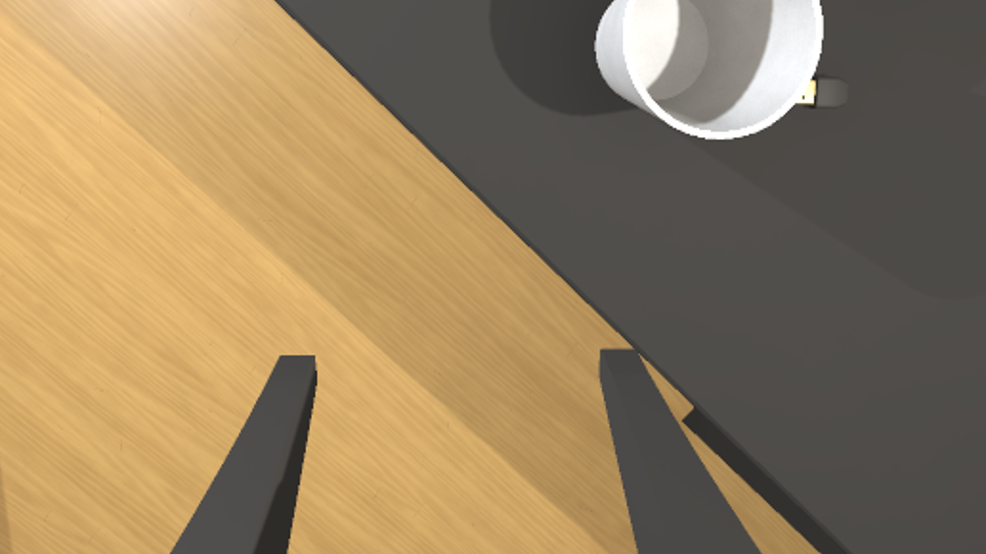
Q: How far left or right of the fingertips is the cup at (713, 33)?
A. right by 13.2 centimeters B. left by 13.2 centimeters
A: A
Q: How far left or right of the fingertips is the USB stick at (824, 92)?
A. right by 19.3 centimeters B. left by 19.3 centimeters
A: A
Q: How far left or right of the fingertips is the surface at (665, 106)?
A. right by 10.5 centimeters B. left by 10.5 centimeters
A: A
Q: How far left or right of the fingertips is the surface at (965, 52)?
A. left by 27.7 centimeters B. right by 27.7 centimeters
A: B
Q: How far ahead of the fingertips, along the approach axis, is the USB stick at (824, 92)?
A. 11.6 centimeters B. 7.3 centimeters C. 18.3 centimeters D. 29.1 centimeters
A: D
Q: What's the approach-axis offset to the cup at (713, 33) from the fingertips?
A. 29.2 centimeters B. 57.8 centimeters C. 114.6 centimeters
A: A
